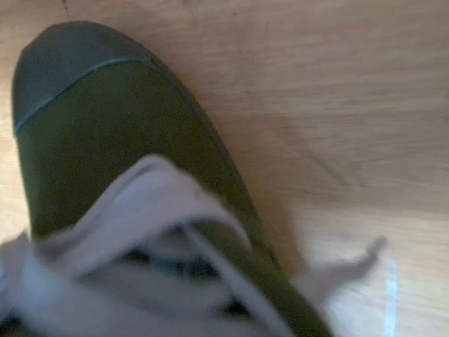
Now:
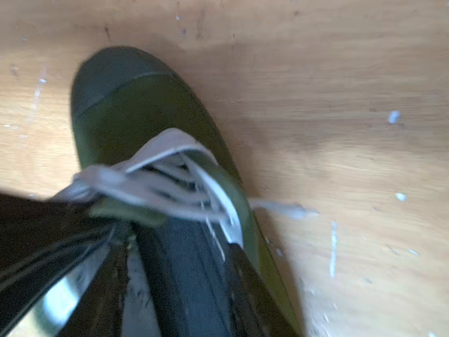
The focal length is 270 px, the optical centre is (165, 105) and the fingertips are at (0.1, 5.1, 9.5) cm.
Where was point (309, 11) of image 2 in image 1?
out of view
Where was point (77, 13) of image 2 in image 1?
out of view
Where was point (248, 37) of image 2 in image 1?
out of view
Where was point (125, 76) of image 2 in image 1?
[80, 66]
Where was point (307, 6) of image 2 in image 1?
out of view
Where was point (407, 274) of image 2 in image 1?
out of view
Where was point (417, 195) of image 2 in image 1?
out of view
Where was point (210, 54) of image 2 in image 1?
[203, 26]
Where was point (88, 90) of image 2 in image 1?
[31, 90]
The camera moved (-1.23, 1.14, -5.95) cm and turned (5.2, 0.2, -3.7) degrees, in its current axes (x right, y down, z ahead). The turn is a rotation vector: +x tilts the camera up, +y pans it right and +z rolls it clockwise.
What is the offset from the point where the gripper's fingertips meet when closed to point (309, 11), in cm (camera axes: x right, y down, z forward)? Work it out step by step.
In image 1: out of view, so can't triangulate
Estimated depth ≈ 19.3 cm
Right of the camera ≈ 10.3 cm
Down from the camera ≈ -6.2 cm
From the fingertips = (right, down, depth) - fingertips = (10.3, -6.2, 19.3) - (0.1, 5.1, 9.5) = (10.2, -11.3, 9.8) cm
Between the fingers? no
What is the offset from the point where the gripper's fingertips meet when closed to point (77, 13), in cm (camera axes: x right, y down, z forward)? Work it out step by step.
In image 1: out of view, so can't triangulate
Estimated depth ≈ 26.9 cm
Right of the camera ≈ -8.8 cm
Down from the camera ≈ -8.6 cm
From the fingertips = (right, down, depth) - fingertips = (-8.8, -8.6, 26.9) - (0.1, 5.1, 9.5) = (-8.9, -13.7, 17.4) cm
Between the fingers? no
